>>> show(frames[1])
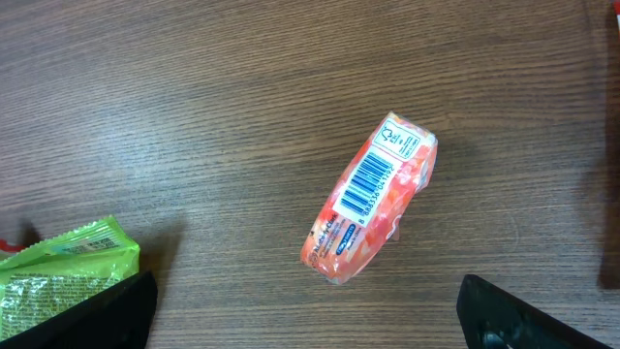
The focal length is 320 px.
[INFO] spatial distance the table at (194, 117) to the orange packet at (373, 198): 13.5 cm
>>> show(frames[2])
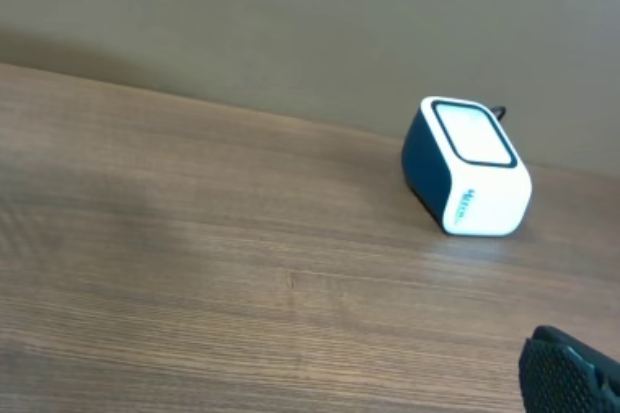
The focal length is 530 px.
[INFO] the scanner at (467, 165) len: 14.7 cm
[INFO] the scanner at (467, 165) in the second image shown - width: 10.0 cm
